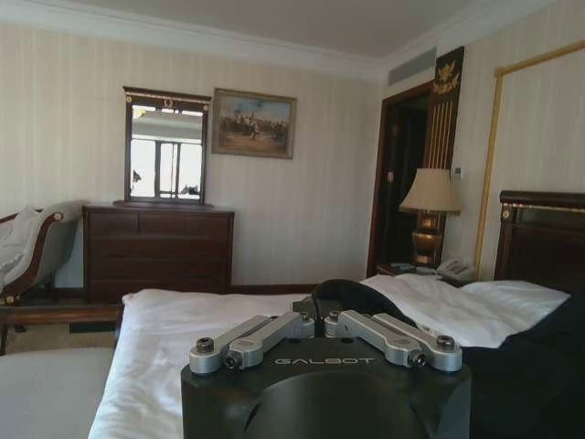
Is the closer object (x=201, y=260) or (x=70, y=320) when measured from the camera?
(x=70, y=320)

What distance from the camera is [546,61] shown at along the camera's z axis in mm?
2102

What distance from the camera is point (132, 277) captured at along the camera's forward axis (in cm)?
293.7

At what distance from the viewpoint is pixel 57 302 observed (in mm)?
3150

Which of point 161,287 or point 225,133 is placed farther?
point 225,133

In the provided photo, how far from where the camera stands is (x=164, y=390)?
0.908 m

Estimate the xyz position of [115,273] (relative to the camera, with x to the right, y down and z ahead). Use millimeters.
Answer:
(-1440, 397, 2896)

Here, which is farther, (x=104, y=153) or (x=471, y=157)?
(x=104, y=153)

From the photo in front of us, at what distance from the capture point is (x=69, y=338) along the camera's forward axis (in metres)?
2.527

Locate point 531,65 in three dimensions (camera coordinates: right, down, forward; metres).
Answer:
(1.456, -0.977, 2.191)

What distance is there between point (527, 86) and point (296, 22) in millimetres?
1869

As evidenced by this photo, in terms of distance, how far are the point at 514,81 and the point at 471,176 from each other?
0.661 m

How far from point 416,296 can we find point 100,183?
2.858m

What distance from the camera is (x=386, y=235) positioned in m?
3.913

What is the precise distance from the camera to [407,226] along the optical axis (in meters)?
3.830

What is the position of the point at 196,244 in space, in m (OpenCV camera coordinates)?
(-0.830, 0.169, 3.055)

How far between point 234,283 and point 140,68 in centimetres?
219.1

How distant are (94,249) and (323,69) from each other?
2.719 meters

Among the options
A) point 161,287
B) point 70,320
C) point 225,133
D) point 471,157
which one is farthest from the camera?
point 225,133

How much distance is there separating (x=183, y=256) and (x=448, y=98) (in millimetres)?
2517

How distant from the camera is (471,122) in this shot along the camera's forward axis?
104.05 inches

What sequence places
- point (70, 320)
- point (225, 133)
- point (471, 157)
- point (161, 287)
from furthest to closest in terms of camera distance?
point (225, 133) > point (161, 287) > point (471, 157) > point (70, 320)

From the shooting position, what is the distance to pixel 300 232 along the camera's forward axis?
382.1 cm
